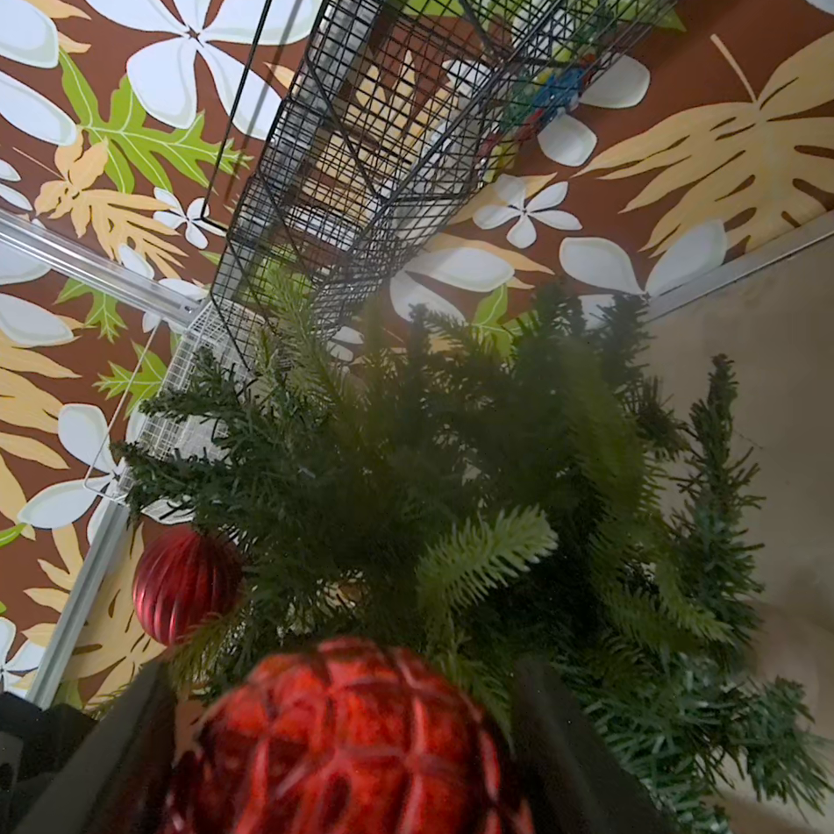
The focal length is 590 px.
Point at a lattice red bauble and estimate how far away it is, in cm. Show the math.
Position in the image: (347, 773)
Edge pixels: (178, 763), (509, 763)
Size in pixels = 509 - 178 = 331 px
Real size: about 4.1 cm
Distance from the camera = focal length * real size / size in pixels = 590 * 4.1 / 331 = 7.3 cm
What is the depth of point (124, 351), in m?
0.893
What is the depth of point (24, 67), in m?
0.586
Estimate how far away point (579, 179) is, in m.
0.522
